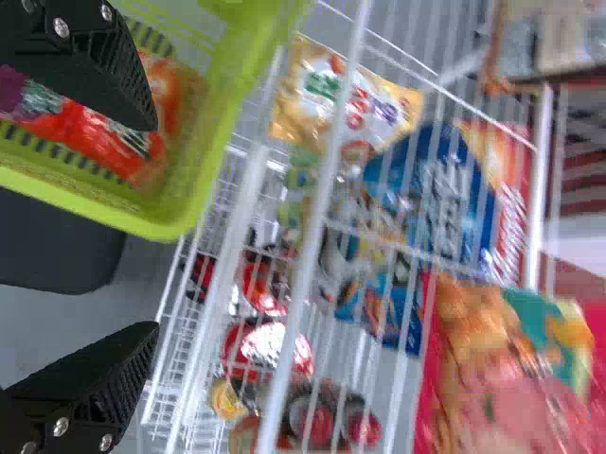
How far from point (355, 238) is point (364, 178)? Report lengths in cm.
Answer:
8.5 cm.
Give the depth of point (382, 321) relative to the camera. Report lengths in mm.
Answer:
412 mm.
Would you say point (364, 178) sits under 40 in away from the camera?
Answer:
Yes.
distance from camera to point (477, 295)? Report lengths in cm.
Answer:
29.9 cm.
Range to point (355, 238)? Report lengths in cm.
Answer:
47.6 cm.
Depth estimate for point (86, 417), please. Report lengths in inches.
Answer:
4.1 in.
